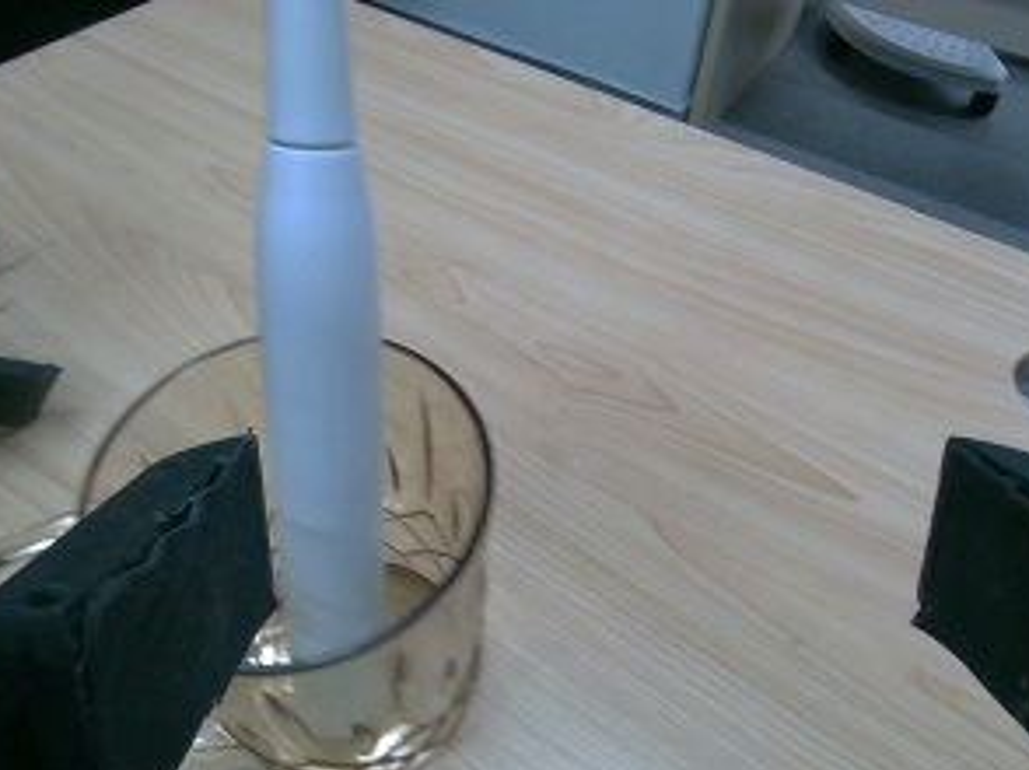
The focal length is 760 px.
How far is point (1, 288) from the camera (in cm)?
31.2
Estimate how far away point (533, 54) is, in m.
1.509
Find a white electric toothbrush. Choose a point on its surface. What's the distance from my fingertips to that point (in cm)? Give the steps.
Where the fingertips would meet: pixel (590, 463), depth ~ 11.2 cm
White electric toothbrush: pixel (316, 243), depth ~ 13.5 cm
Ahead = object depth - fingertip depth = 13.5 - 11.2 = 2.3 cm
Right of the fingertips ~ -4.7 cm
Down from the fingertips ~ -3.8 cm
Straight-line distance = sqrt(ahead**2 + right**2 + down**2) = sqrt(2.3**2 + (-4.7)**2 + (-3.8)**2) = 6.5 cm
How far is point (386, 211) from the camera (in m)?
0.354
